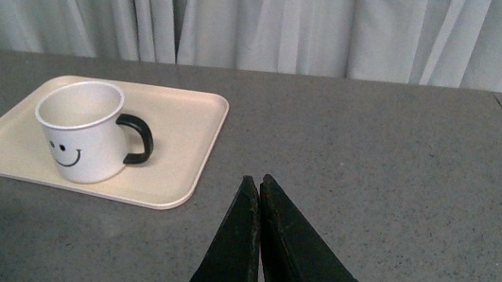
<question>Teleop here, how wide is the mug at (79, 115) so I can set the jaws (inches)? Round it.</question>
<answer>Maybe 3 inches.</answer>
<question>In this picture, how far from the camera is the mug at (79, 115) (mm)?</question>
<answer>I'd say 451 millimeters.</answer>
